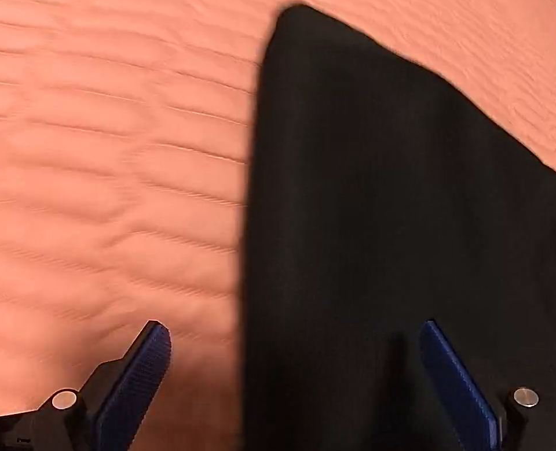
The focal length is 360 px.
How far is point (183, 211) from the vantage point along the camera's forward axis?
14.1 cm

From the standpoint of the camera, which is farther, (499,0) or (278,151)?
(499,0)

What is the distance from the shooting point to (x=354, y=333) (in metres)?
0.136

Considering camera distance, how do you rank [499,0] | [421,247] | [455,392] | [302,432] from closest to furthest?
[455,392] < [302,432] < [421,247] < [499,0]

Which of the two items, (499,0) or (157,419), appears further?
(499,0)

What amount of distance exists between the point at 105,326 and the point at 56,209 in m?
0.048

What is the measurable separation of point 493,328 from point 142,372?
7.06 inches

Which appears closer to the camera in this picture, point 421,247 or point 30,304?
point 30,304

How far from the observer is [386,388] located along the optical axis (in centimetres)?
13.3

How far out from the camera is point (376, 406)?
12.9cm

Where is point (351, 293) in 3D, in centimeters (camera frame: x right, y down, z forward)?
(2.9, 2.7, 14.1)

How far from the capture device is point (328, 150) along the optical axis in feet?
0.518

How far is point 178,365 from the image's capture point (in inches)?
4.97

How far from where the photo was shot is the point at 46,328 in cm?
11.0

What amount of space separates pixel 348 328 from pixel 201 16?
0.170 meters

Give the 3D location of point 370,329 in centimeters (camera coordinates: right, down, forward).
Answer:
(3.7, 4.1, 13.9)

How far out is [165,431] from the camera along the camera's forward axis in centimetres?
11.6

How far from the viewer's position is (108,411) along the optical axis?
7.0 centimetres

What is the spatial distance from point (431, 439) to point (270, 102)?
169mm

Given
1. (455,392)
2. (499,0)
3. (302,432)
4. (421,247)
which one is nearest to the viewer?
(455,392)

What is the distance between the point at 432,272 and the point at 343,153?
0.232 ft

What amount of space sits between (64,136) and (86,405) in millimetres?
107

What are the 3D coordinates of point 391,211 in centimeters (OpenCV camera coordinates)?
(5.1, -0.6, 16.1)
